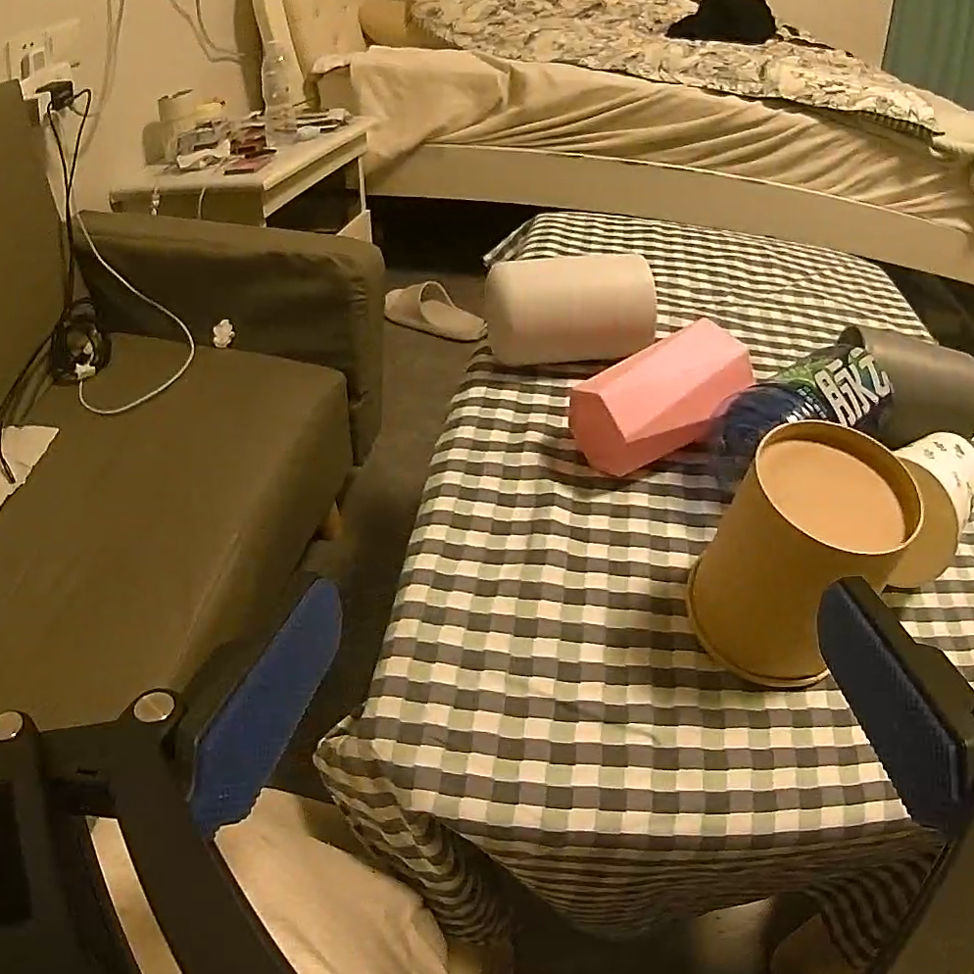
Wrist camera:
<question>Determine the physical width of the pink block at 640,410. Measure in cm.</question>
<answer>approx. 5.5 cm</answer>
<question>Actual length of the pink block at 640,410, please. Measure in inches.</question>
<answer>approx. 4.3 in</answer>
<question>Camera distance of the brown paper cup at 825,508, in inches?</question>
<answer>approx. 8.4 in</answer>
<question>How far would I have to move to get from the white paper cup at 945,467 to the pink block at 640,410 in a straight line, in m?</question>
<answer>approx. 0.161 m</answer>
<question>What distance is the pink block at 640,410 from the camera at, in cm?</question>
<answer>approx. 30.5 cm</answer>
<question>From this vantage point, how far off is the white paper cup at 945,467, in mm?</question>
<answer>approx. 260 mm</answer>
